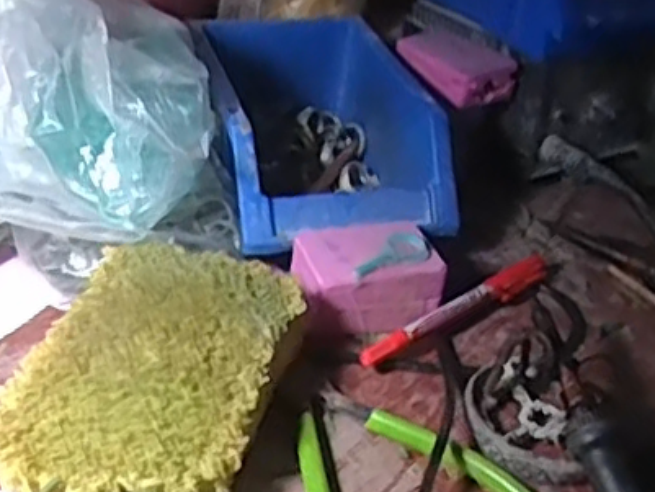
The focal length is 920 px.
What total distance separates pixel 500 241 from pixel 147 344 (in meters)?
0.259

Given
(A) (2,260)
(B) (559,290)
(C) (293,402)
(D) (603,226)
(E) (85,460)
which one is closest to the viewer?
(E) (85,460)

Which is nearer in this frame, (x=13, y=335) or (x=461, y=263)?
(x=13, y=335)

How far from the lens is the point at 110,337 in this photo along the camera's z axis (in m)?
0.375

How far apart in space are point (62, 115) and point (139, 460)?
0.163 m

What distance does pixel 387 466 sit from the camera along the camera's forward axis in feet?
1.313

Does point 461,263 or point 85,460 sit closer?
point 85,460

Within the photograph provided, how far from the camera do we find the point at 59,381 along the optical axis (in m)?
0.361

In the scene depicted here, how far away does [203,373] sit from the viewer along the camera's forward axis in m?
0.367

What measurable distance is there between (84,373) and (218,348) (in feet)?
0.179

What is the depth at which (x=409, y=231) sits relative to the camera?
1.559 feet

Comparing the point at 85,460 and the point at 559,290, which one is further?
the point at 559,290

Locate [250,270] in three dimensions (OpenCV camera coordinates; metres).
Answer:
(-0.036, 0.011, 0.424)

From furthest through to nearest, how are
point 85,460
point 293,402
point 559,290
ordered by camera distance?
1. point 559,290
2. point 293,402
3. point 85,460

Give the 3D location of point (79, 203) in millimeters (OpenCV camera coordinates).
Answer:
(-115, -20, 421)

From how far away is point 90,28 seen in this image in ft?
1.365

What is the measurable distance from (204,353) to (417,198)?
178 millimetres

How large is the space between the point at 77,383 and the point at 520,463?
0.623 feet

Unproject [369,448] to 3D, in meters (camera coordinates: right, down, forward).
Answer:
(0.019, 0.089, 0.405)

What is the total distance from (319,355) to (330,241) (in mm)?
60

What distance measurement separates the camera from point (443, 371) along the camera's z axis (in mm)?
446

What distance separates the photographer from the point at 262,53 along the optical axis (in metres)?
0.591

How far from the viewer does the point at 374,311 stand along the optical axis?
1.514 ft
